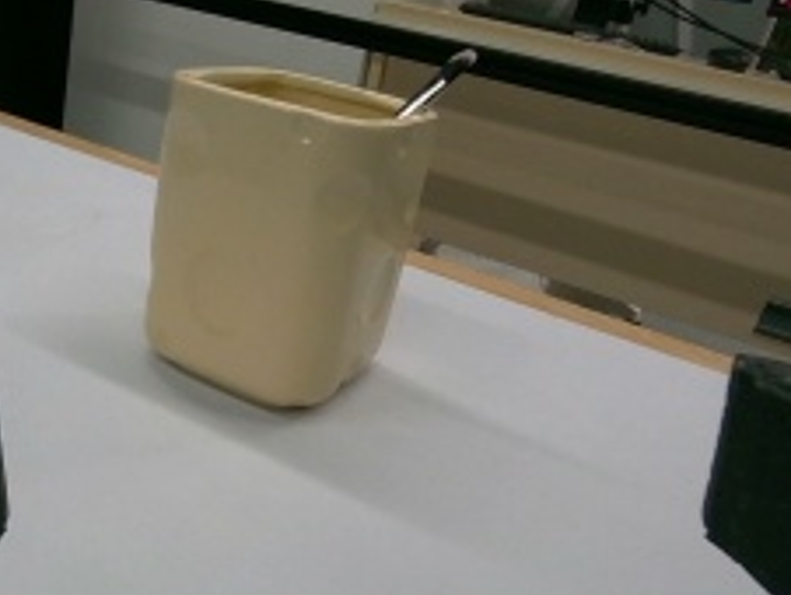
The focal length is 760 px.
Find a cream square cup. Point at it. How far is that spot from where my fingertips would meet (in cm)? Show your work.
Where the fingertips would meet: pixel (345, 379), depth ~ 11.2 cm
Cream square cup: pixel (295, 159), depth ~ 24.0 cm
Ahead = object depth - fingertip depth = 24.0 - 11.2 = 12.8 cm
Right of the fingertips ~ -0.6 cm
Down from the fingertips ~ -6.2 cm
Total distance = sqrt(ahead**2 + right**2 + down**2) = sqrt(12.8**2 + (-0.6)**2 + (-6.2)**2) = 14.2 cm
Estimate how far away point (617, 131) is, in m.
1.331
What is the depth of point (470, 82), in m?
1.439
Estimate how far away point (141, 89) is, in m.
1.709
